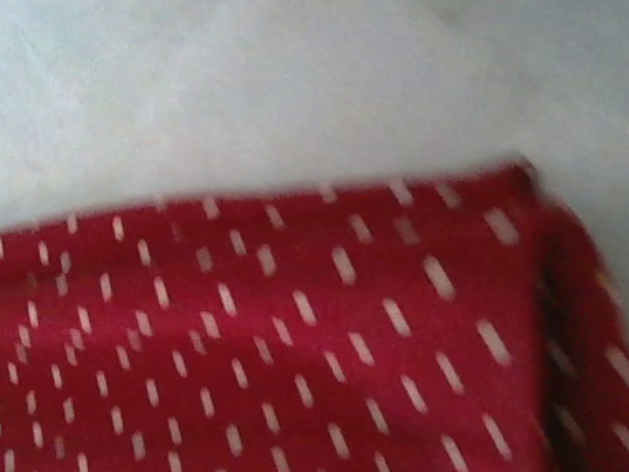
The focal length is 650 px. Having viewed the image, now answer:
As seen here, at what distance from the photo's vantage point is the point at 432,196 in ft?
0.434

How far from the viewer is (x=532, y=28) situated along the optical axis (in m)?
0.129

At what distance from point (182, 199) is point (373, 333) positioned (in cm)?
6.5

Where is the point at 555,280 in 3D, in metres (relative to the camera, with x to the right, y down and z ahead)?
(0.045, 0.009, 0.121)

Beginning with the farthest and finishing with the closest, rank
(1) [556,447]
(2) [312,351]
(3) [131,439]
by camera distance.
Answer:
(3) [131,439] > (2) [312,351] > (1) [556,447]

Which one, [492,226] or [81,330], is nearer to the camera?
[492,226]

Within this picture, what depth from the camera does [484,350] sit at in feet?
0.393

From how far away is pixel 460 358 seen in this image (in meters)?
0.122

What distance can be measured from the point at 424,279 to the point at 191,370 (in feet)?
0.217

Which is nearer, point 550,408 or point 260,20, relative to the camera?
point 550,408

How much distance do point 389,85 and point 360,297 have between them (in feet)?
0.153

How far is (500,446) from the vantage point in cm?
12.2

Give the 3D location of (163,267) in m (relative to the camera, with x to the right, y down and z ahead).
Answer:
(-0.037, 0.008, 0.160)

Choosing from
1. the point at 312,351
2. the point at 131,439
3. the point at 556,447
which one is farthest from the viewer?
the point at 131,439

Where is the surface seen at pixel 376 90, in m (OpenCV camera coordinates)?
(0.014, -0.031, 0.143)

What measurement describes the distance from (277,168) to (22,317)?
0.086 meters

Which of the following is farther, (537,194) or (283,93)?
(283,93)

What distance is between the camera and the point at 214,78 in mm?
163

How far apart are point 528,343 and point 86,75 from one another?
0.447ft

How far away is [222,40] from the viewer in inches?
6.36

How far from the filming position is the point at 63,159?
186mm

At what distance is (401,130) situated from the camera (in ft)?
0.462

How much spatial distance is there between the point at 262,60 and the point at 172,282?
0.057 m
